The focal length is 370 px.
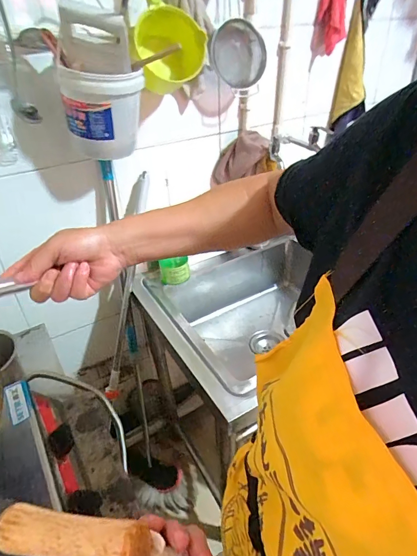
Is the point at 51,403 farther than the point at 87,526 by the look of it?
Yes

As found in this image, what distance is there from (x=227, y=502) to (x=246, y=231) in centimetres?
32.5

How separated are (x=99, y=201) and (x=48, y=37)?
39.2 cm

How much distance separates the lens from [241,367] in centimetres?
116.6

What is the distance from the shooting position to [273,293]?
130.2 centimetres

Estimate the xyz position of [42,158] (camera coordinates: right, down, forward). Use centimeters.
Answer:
(-39.8, -28.8, 88.4)

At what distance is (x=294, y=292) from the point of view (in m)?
1.31

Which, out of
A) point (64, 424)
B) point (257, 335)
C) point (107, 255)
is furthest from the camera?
point (257, 335)

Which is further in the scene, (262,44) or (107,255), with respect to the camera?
(262,44)

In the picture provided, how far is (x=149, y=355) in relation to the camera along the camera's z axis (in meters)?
1.36

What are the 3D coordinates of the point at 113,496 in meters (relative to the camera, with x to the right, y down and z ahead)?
(-0.142, 0.326, 0.549)

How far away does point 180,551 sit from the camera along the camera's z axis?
276 millimetres

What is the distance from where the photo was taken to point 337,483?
224mm

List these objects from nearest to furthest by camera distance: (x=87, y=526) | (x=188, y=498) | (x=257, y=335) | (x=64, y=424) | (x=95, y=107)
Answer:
(x=87, y=526)
(x=64, y=424)
(x=95, y=107)
(x=257, y=335)
(x=188, y=498)

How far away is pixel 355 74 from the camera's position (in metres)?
1.17

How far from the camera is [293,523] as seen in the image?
0.28 m

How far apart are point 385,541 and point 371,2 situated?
53.46 inches

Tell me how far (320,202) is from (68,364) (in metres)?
1.09

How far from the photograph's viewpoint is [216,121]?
1048mm

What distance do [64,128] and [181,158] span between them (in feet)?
1.09

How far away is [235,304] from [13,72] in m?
0.88

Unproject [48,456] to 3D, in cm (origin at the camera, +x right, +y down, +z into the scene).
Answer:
(-24.2, 26.9, 55.6)

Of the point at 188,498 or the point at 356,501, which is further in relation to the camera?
the point at 188,498
